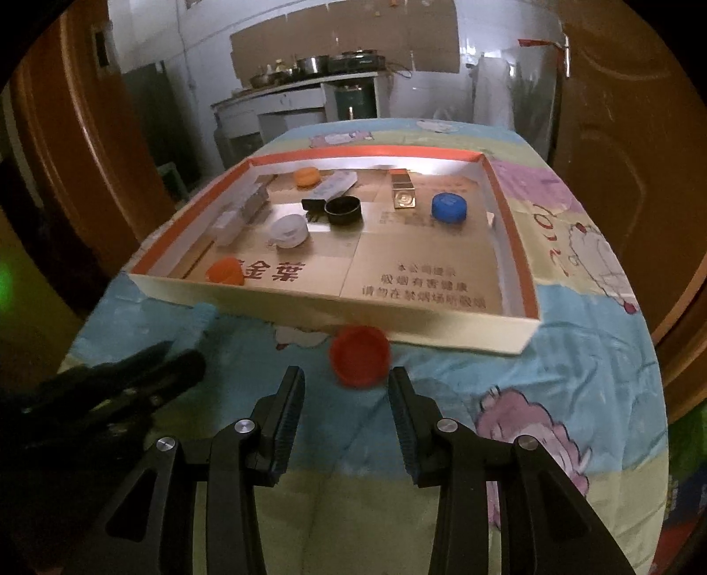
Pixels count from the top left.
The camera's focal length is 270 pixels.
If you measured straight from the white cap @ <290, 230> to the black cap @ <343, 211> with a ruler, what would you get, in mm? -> 49 millimeters
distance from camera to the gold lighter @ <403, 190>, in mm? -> 211 millimeters
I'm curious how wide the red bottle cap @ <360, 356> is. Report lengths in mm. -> 31 millimeters
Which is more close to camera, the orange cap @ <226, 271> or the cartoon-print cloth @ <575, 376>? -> the cartoon-print cloth
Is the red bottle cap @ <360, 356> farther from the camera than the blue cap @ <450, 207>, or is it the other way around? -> the blue cap
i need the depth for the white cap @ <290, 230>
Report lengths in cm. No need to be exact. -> 21 centimeters
